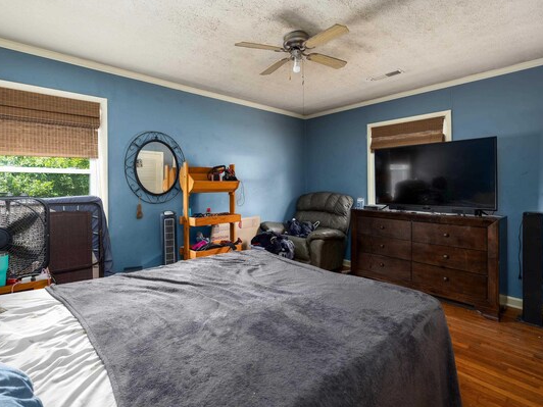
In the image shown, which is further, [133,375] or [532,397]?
[532,397]

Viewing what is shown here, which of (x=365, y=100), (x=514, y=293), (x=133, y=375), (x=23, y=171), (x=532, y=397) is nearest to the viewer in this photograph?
(x=133, y=375)

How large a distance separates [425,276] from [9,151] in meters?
4.27

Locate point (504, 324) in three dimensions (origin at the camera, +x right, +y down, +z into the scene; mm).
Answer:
(2151, 1121, 2696)

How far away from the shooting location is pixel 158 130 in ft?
11.0

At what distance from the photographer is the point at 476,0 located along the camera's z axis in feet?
6.49

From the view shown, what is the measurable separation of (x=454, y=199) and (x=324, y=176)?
6.83 feet

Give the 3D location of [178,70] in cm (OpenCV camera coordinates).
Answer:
(-102, -144, 310)

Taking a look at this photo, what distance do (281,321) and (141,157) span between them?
273 centimetres

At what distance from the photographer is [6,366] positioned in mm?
707

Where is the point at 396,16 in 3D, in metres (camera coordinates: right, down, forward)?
(0.93, -1.40, 2.16)

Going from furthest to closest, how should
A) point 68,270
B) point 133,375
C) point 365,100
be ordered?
point 365,100 → point 68,270 → point 133,375

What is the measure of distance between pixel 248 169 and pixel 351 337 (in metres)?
3.47

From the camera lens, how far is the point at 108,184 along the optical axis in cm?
300

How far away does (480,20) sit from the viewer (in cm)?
222

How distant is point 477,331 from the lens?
2.57 metres

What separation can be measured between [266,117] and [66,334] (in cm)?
403

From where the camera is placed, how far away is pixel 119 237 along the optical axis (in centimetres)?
309

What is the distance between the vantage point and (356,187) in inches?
175

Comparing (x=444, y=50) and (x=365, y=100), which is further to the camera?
(x=365, y=100)

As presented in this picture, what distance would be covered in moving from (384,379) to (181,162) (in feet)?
10.4

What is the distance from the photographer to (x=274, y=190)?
4.71 meters

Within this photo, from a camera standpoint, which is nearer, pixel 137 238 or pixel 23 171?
pixel 23 171
